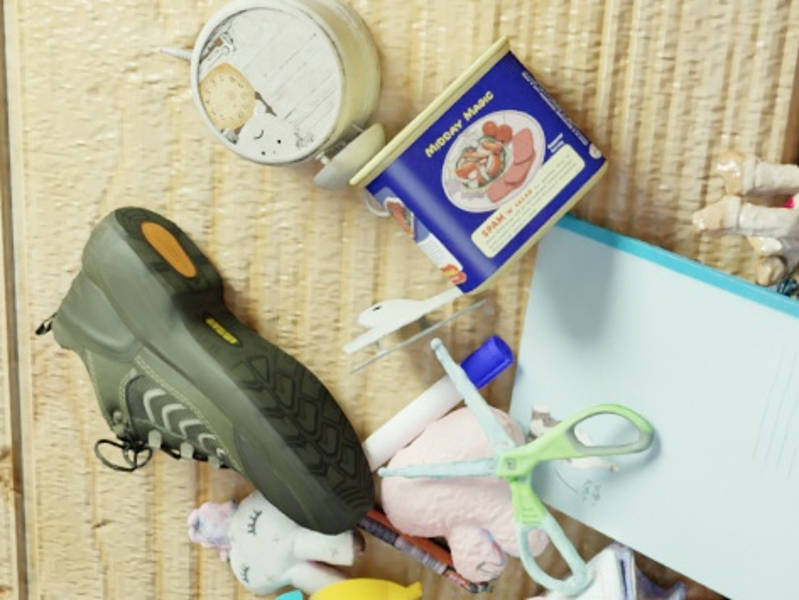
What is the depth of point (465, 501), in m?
0.933
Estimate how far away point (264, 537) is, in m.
0.994
